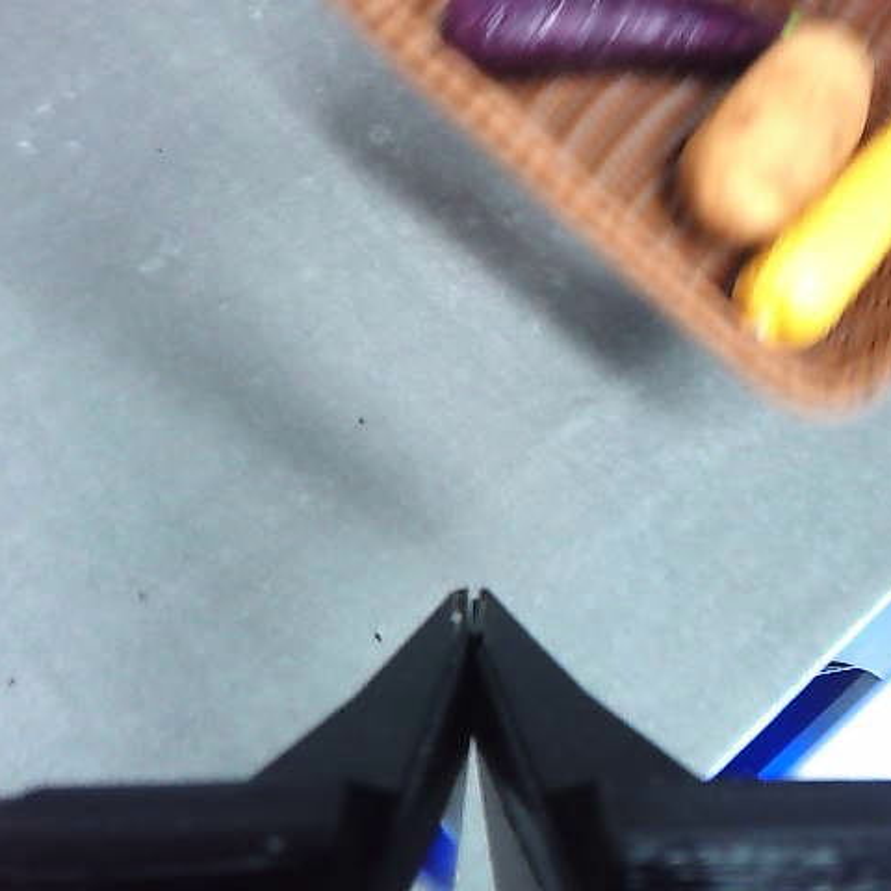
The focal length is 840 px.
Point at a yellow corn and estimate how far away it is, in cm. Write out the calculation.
Pixel: (852, 221)
Endpoints: (826, 192), (889, 253)
Span in pixels = √((889 - 826)² + (253 - 192)²) = 88 px
Real span ≈ 3.7 cm
Depth = focal length · real span / span in pixels = 840 · 3.7 / 88 = 35.3 cm
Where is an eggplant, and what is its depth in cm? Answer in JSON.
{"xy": [606, 32], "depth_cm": 40.1}
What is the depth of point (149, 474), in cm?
46.8
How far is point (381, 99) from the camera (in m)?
0.57
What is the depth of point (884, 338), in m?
0.34
